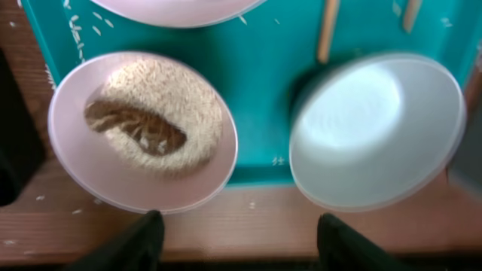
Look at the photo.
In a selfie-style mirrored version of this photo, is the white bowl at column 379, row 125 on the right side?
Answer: no
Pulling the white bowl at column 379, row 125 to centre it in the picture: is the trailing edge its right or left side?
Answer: right
